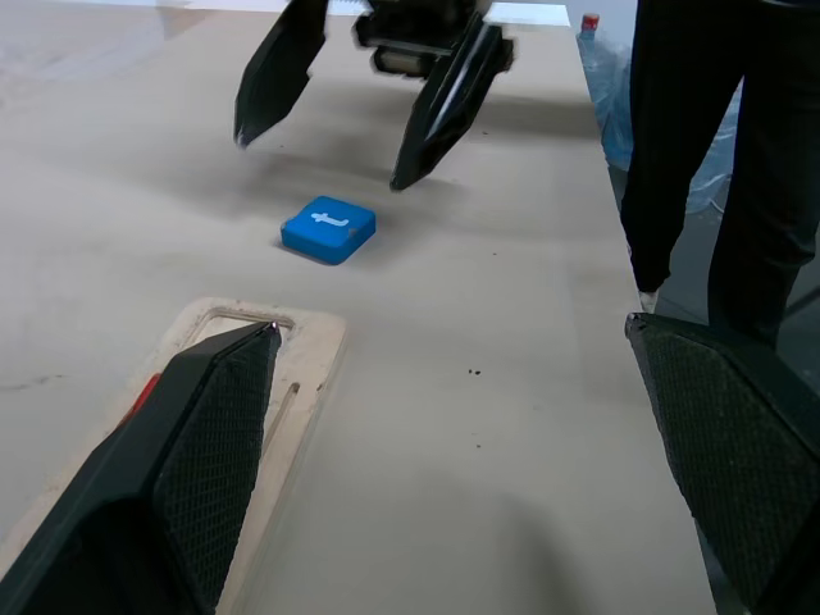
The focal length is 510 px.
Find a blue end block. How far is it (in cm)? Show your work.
Location: (328, 229)
Endpoints: (293, 218), (364, 242)
Span in pixels = sqrt((364 - 293)**2 + (242 - 218)**2) = 75 px
True span ~ 3.3 cm
Distance from the camera = focal length * true span / span in pixels = 510 * 3.3 / 75 = 22.4 cm
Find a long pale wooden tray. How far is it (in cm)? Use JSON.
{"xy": [309, 355], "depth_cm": 17.2}
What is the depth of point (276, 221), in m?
0.235
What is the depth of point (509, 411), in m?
0.162
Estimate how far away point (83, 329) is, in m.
0.183
